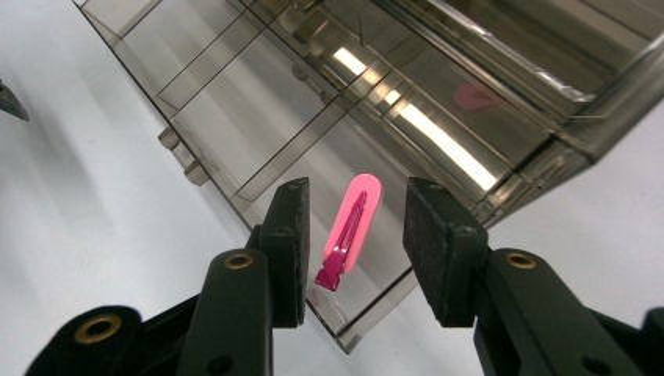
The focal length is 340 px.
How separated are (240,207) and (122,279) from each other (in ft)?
0.27

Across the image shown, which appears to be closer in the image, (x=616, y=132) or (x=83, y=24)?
(x=616, y=132)

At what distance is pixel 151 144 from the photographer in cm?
22.4

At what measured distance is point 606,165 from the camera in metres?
0.17

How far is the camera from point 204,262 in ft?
0.63

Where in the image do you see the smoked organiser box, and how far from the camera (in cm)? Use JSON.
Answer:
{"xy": [329, 102], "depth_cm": 20.8}

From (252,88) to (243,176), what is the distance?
61 mm

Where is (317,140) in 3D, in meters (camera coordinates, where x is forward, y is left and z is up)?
(0.202, 0.008, 0.028)

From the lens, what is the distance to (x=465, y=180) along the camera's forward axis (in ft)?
0.59

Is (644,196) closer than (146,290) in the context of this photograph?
Yes

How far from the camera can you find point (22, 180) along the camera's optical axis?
0.762 ft

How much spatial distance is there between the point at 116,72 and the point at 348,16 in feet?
0.57

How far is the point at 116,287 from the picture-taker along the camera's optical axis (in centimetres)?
19.7

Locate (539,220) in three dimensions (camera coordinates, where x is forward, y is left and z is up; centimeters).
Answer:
(16.8, -10.4, -1.6)

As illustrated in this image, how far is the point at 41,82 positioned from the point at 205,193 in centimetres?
17.5

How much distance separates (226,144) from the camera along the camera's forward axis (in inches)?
8.42

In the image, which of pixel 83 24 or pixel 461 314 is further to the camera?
pixel 83 24

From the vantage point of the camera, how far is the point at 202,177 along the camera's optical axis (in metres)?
0.16
